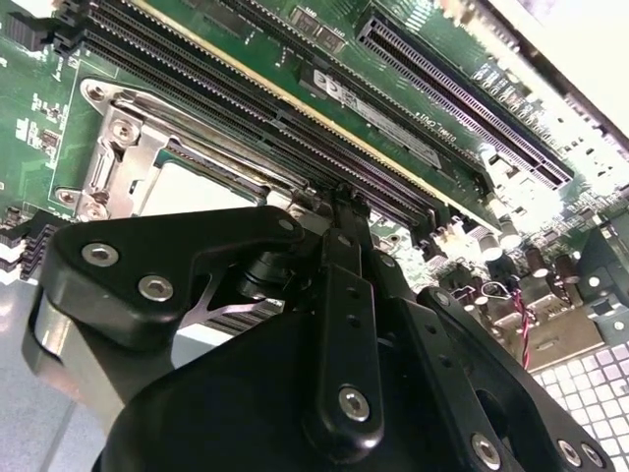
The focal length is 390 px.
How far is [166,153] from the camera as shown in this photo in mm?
138

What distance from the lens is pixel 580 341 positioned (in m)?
0.166

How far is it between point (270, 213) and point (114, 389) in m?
0.064

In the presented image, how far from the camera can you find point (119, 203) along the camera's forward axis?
0.154m

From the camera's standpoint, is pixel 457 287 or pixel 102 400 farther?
pixel 457 287

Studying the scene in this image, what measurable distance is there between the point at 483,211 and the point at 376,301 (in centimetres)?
4.6

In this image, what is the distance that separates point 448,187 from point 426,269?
78 millimetres

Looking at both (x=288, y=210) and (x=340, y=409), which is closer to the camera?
(x=340, y=409)

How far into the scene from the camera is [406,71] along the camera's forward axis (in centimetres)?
10.8

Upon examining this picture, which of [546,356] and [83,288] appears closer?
[83,288]

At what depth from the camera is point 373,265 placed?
0.120 m

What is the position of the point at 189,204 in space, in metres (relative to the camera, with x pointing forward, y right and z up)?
(0.152, -0.049, 0.012)

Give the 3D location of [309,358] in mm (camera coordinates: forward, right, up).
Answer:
(74, -1, -24)

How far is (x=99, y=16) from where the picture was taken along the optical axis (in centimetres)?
10.5

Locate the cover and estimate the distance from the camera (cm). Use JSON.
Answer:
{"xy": [129, 147], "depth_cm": 13.5}

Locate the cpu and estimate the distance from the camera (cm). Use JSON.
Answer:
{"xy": [186, 188], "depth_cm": 14.6}

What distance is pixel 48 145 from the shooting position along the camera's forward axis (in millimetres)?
143

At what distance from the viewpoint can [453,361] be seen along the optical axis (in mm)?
83

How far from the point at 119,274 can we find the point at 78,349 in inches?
0.60
